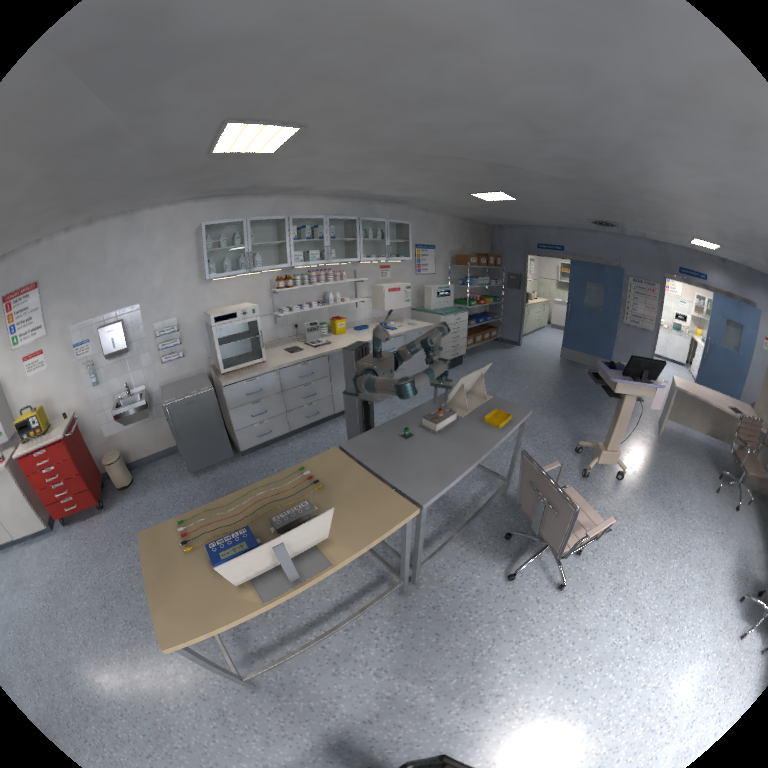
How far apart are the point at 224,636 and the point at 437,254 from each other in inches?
223.47

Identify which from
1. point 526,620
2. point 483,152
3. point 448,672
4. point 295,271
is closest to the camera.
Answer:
point 448,672

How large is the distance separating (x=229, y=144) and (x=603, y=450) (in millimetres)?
3871

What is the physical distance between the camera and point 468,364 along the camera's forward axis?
519.4 cm

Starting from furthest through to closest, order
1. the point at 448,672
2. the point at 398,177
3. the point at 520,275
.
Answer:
1. the point at 520,275
2. the point at 398,177
3. the point at 448,672

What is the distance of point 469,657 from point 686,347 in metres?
8.76

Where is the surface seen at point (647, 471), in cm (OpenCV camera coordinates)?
(285.0, 94.6, 217.9)

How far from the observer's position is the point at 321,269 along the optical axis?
329.1 centimetres

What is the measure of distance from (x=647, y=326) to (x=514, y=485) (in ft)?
14.69

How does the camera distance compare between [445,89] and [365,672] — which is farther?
[365,672]

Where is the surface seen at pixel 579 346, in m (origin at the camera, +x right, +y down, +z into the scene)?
(3.990, -0.765, 5.064)

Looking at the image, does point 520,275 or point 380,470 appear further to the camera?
point 520,275

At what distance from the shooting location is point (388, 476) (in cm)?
139.5

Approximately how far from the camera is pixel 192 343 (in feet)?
8.85

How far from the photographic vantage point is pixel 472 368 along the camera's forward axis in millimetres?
5008

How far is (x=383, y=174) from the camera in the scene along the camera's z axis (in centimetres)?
241.1

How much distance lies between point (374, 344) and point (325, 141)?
1507 millimetres

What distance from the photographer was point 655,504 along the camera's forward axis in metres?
1.77

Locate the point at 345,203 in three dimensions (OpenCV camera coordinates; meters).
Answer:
(-0.512, -2.400, 3.388)

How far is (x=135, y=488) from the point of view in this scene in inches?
86.57

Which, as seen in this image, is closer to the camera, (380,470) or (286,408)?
(380,470)

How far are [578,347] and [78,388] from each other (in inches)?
309.60

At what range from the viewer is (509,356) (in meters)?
5.58
